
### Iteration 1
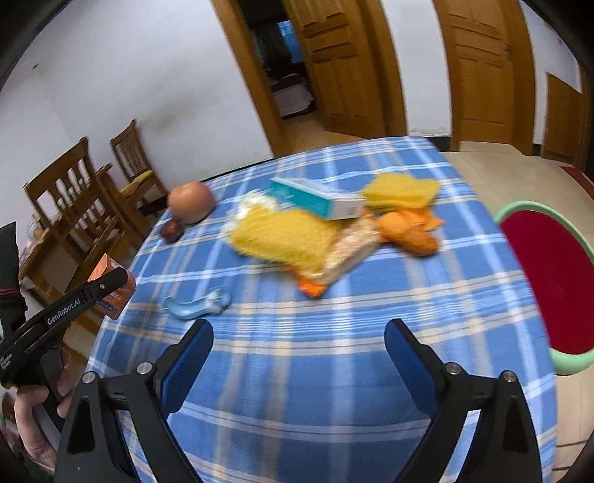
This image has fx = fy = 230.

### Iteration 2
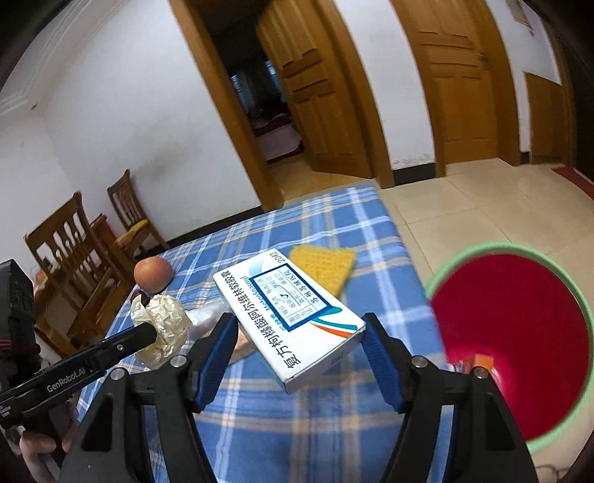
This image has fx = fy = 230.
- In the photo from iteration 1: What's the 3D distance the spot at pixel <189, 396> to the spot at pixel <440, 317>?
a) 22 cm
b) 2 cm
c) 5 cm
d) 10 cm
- a
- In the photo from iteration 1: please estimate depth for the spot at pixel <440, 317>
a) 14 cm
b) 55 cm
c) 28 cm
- a
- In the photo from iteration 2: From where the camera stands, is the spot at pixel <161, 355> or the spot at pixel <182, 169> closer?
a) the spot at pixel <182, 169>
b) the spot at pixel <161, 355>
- b
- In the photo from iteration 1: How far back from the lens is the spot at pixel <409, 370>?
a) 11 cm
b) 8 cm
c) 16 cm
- b
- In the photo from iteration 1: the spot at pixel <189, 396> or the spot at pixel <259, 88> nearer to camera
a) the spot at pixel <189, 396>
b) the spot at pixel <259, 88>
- a
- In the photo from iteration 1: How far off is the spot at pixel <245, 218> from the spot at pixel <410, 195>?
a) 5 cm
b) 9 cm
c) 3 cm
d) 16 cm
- d
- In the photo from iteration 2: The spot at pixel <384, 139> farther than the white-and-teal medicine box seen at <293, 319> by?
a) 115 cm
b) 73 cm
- a
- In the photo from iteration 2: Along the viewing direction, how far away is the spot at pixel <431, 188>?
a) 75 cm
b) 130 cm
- b
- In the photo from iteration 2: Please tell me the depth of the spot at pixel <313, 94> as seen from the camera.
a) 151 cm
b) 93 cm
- a
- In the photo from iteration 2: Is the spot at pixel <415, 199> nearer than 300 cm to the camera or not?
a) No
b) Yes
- b
